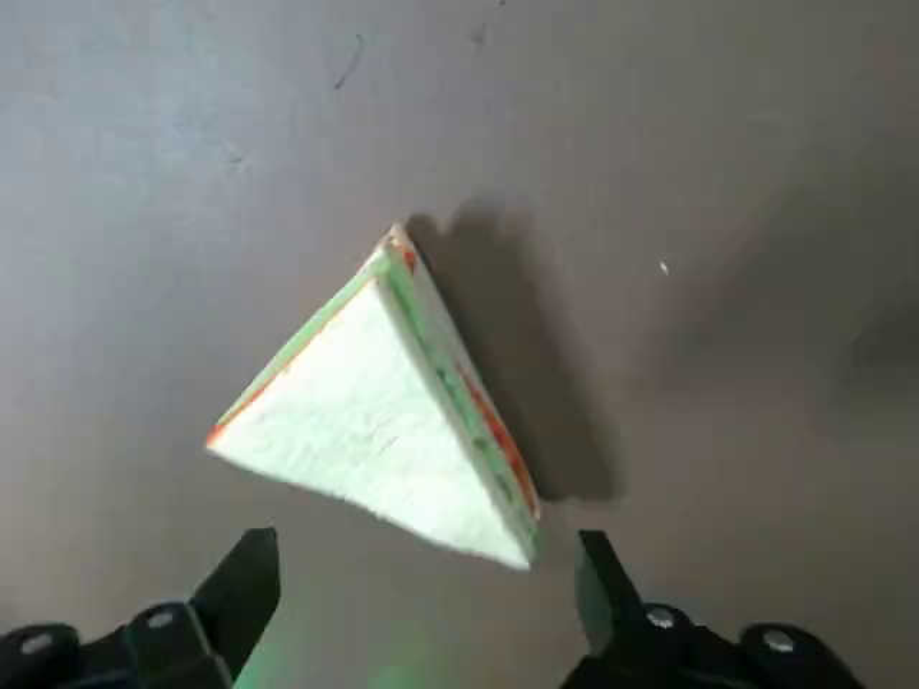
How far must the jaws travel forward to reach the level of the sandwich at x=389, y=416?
5.3 cm
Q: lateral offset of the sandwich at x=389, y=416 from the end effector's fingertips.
left by 1.8 cm
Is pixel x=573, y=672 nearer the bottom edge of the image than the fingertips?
yes
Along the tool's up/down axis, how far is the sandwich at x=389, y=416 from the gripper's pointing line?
up by 2.3 cm
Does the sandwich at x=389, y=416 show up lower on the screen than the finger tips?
no
